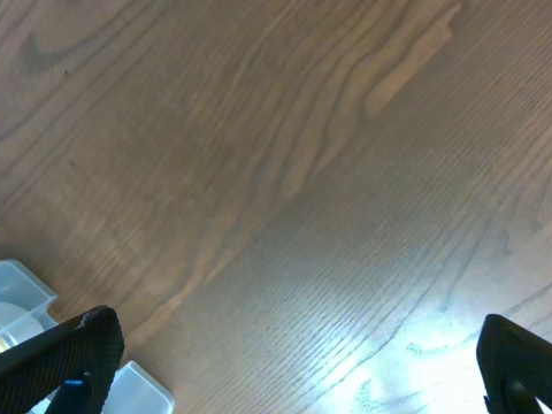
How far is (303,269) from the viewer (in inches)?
14.04

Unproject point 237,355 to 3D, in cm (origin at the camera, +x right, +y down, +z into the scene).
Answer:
(-3.8, 15.0, 37.8)

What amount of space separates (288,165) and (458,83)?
0.165 m

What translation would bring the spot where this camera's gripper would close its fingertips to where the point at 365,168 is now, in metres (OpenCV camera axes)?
(0.077, -0.069, 0.241)

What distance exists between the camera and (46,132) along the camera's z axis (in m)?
0.373

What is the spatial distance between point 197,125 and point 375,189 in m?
0.175

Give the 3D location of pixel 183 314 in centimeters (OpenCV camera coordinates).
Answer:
(-9.2, 10.8, 38.0)

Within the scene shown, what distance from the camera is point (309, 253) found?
0.353 m

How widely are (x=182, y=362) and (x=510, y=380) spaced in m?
0.364

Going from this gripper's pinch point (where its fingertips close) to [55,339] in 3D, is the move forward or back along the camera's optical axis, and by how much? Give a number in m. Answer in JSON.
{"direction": "back", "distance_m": 0.017}

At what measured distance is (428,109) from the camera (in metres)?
0.322

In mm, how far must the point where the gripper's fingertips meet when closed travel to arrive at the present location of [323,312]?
276

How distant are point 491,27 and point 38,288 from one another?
0.495 meters

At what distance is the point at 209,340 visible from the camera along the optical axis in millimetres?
380

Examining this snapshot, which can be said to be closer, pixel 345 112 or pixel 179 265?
pixel 345 112

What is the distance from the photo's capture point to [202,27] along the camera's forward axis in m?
0.338

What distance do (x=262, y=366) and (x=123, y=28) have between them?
350 millimetres

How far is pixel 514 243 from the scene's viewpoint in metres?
0.327

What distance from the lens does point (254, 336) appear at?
373 mm

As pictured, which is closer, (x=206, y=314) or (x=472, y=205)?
(x=472, y=205)

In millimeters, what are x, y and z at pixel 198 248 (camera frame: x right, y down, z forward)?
(-75, 41, 368)

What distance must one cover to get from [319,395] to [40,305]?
0.960 ft

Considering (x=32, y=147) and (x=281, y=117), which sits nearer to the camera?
(x=281, y=117)

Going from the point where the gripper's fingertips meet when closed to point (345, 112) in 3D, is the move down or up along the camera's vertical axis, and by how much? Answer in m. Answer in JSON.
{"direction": "up", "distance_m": 0.120}

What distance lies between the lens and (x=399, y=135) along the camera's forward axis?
0.328 meters
